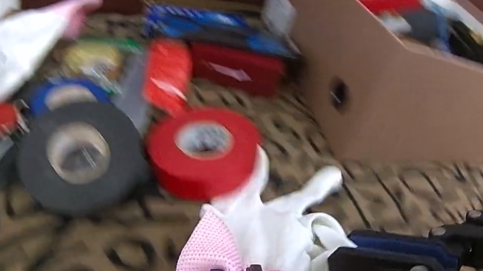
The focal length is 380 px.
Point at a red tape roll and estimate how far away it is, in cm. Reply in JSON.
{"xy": [204, 150], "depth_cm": 24.6}
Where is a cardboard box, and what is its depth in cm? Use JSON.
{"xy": [384, 98], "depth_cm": 25.9}
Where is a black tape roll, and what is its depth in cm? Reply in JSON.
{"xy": [79, 164], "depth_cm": 21.7}
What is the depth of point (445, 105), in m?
0.273
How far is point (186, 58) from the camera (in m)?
0.327
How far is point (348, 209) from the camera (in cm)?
27.1
